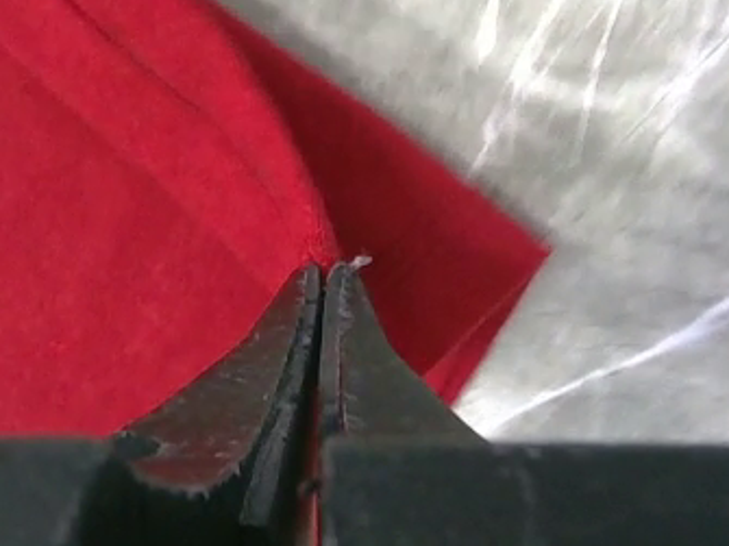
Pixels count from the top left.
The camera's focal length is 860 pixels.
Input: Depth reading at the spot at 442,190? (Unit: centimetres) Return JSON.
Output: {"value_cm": 19.6}
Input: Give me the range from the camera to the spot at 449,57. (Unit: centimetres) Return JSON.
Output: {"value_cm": 19.1}
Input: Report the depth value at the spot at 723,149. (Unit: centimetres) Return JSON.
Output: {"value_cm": 18.7}
